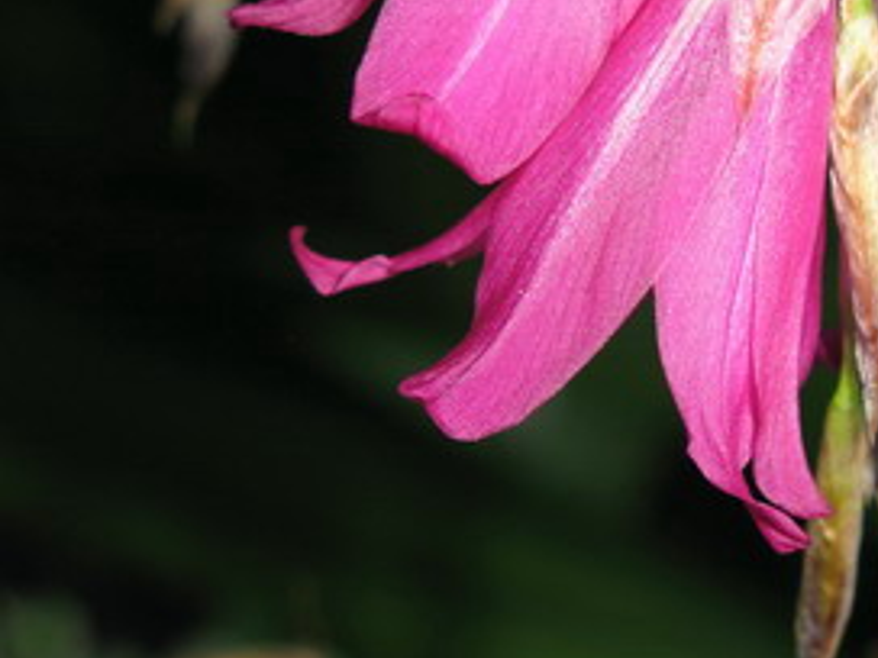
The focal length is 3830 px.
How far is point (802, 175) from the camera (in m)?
0.189
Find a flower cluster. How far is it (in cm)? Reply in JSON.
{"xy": [682, 53], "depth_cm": 19.0}
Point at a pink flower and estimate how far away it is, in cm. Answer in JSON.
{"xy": [669, 211], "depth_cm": 19.0}
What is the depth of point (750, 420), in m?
0.187
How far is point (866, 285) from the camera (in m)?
0.187
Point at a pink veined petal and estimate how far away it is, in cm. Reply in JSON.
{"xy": [753, 295], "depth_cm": 18.8}
